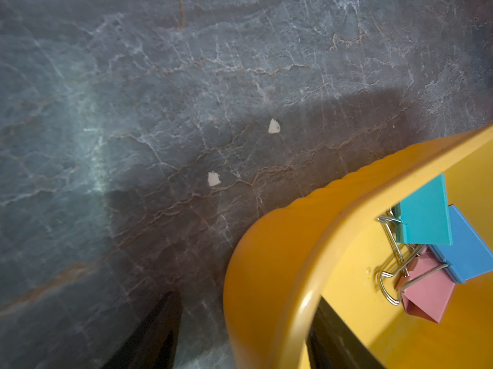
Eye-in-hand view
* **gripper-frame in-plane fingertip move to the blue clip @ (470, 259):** 7.5 in right and 1.7 in down
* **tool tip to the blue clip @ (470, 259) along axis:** 2.5 in
